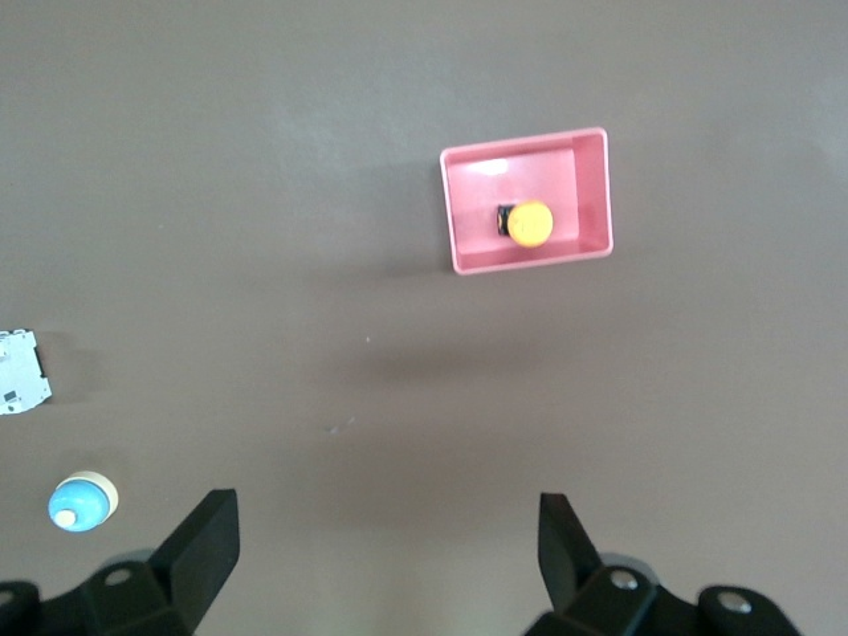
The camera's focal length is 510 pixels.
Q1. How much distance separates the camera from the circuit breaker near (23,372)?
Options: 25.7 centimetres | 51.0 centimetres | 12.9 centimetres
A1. 51.0 centimetres

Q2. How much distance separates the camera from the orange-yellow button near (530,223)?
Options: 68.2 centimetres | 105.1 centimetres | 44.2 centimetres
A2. 44.2 centimetres

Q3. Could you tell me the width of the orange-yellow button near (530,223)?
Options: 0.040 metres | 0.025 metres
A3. 0.040 metres

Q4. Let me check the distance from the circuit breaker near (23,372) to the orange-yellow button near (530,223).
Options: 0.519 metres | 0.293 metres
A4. 0.519 metres

